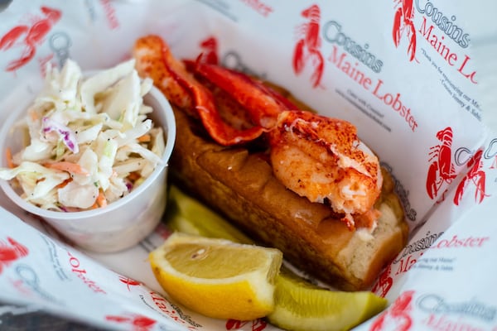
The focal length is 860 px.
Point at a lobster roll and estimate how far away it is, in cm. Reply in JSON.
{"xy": [277, 170], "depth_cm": 35.3}
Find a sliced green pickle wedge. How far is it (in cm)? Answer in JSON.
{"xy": [199, 218], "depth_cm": 39.1}
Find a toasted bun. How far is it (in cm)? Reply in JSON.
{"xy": [285, 211], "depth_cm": 35.4}
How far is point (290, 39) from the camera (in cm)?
39.5
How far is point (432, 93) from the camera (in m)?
0.35
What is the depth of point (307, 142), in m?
0.35
